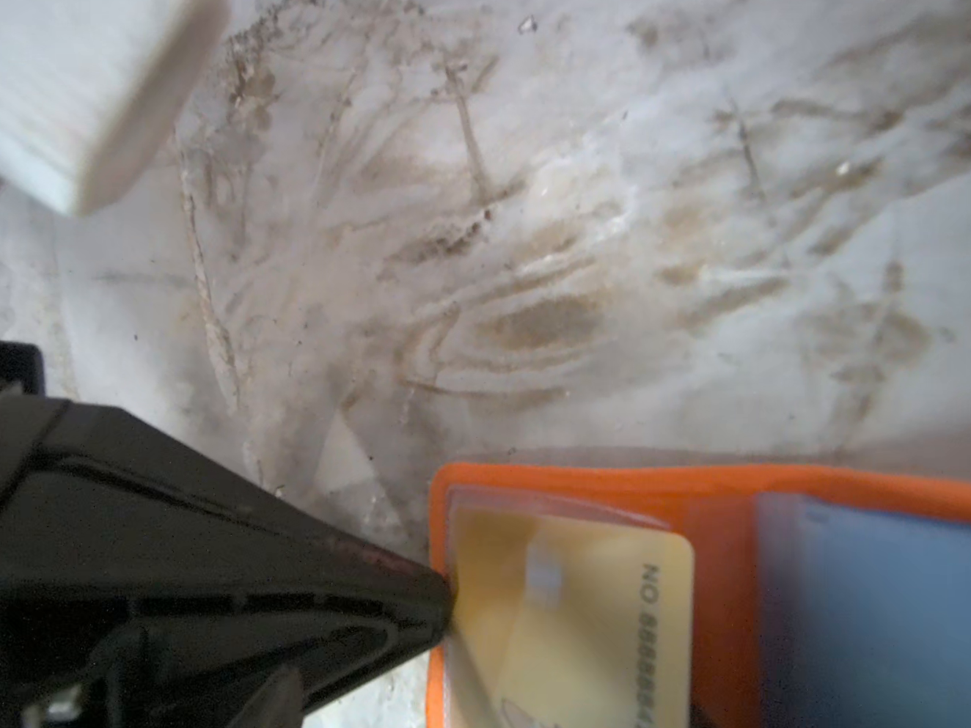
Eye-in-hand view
### which way to nudge the arm for the open card holder at (722, 625), left or right
right

### What offset, measured in the gripper's frame, separates the fingertips from the partly sleeved credit card at (581, 647)? Use cm. Digits only. Count right and up and forward as positive.
[2.0, 1.6, -0.3]

### Looking through the gripper camera, what's the vertical distance between the gripper's aim line and the open card holder at (722, 625)? Use cm. Digits only. Use signs: + is up.
1.7

